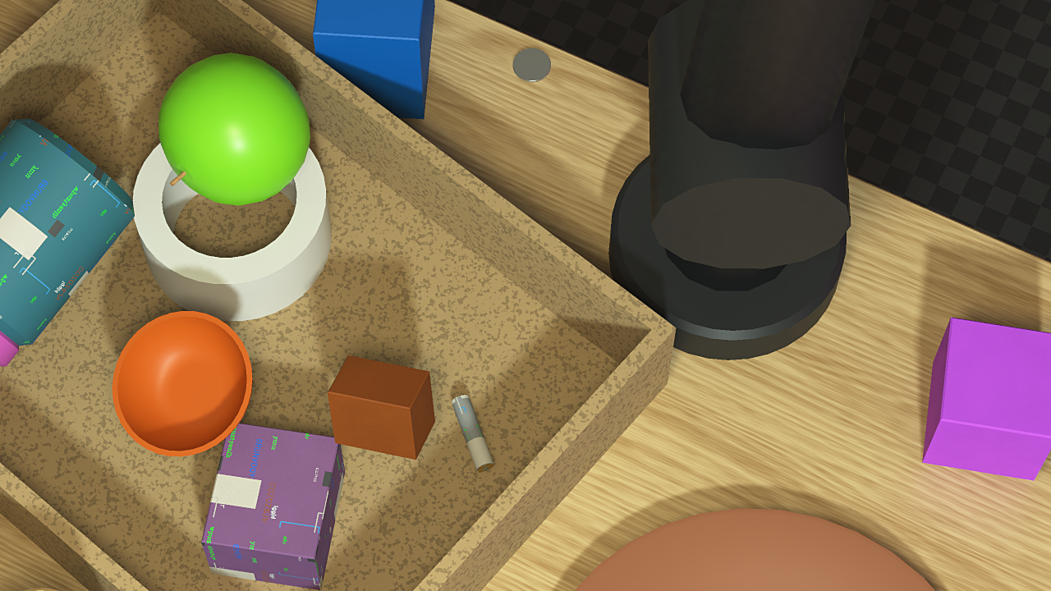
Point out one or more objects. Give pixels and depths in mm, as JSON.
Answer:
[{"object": "bowl", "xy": [182, 383], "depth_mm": 1287}, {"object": "battery", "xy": [472, 433], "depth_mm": 1317}]

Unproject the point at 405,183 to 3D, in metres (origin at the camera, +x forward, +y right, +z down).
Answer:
(1.373, -0.070, -0.065)

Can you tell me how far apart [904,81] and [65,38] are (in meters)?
1.276

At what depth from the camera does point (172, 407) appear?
1285mm

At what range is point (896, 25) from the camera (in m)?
2.497

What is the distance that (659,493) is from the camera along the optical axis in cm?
131.7

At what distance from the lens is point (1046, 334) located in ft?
4.240

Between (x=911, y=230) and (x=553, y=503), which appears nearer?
(x=553, y=503)

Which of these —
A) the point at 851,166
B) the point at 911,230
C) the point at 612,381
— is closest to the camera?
the point at 612,381

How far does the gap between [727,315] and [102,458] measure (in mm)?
358

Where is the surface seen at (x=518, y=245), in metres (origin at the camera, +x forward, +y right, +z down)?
(1.321, -0.004, -0.028)

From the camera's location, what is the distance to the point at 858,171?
2420 mm

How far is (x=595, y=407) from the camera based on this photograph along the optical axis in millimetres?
1258

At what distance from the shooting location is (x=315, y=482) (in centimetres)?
125.9

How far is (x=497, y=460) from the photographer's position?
4.335ft

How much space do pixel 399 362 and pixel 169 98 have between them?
19.8 cm

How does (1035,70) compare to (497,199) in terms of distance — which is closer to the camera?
(497,199)

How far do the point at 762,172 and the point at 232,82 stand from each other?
297 millimetres
